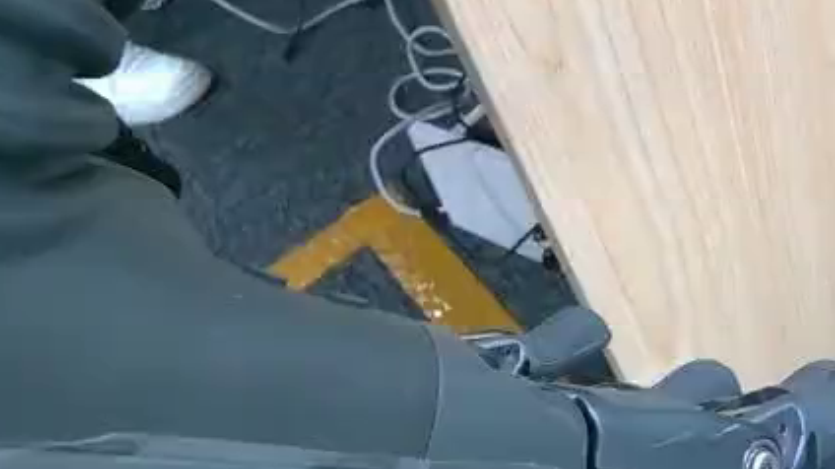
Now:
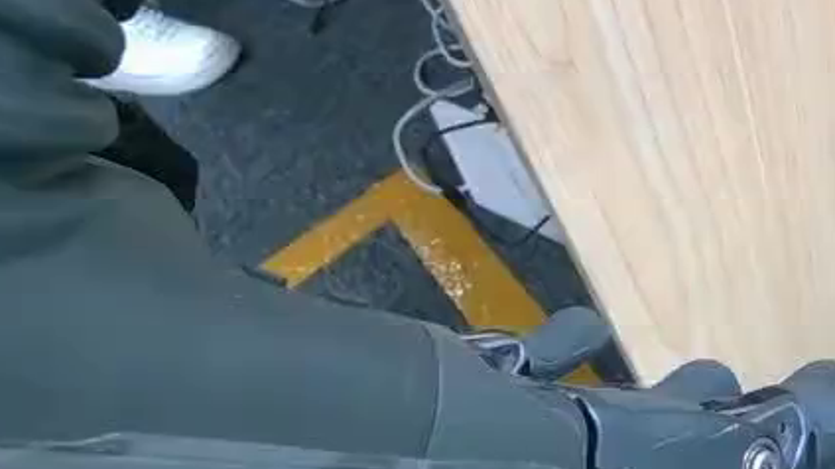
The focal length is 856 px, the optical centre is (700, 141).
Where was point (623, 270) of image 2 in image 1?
[610, 272]
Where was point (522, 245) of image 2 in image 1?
[500, 264]
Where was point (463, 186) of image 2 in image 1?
[441, 207]
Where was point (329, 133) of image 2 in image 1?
[304, 158]
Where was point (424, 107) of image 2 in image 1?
[400, 130]
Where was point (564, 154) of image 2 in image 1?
[553, 154]
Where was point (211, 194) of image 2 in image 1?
[184, 222]
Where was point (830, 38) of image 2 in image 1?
[807, 43]
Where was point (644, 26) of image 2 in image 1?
[630, 28]
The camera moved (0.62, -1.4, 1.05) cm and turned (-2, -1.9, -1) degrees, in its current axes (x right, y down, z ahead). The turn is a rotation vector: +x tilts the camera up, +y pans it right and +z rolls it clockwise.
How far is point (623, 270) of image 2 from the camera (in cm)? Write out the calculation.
In image 1: (610, 272)
Lens distortion: small
Without the rotation = (610, 272) rotated by (2, 1.9, 1) degrees = (637, 240)
Shift in y = 240 - 270 = -30 px
Pixels from centre = 240 - 141 = 99 px
Depth = (focal length · move down - pixels from centre · move ahead) / shift = (856 · (-1.4) - 99 · 1.05) / (-30) = (-1198.4 - 103.95) / (-30) = -1302.35 / (-30) = 43.4 cm
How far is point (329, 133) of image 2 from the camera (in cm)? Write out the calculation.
In image 1: (304, 158)
Lens distortion: small
Without the rotation = (304, 158) rotated by (2, 1.9, 1) degrees = (338, 122)
Shift in y = 122 - 133 = -11 px
Pixels from centre = 122 - 141 = -19 px
Depth = (focal length · move down - pixels from centre · move ahead) / shift = (856 · (-1.4) - (-19) · 1.05) / (-11) = (-1198.4 - (-19.95)) / (-11) = -1178.45 / (-11) = 107.1 cm
